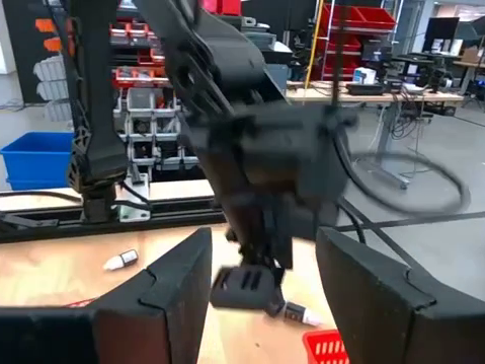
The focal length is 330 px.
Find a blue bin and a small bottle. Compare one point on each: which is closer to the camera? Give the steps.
Blue bin: at (37, 153), depth ~ 197.8 cm
Small bottle: at (123, 260), depth ~ 47.5 cm
Comparison: 47.5 < 197.8
Closer to the camera: small bottle
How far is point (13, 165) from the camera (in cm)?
200.8
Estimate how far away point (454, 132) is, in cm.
423.5
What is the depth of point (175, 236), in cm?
55.5
